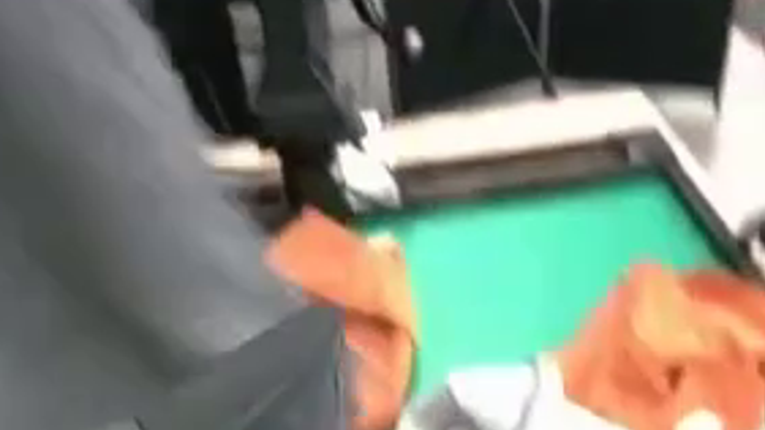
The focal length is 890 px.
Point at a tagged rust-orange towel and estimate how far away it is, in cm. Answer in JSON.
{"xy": [668, 363], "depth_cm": 64.7}
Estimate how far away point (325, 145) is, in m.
0.863
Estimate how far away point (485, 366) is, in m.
0.719
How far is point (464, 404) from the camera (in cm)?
57.8
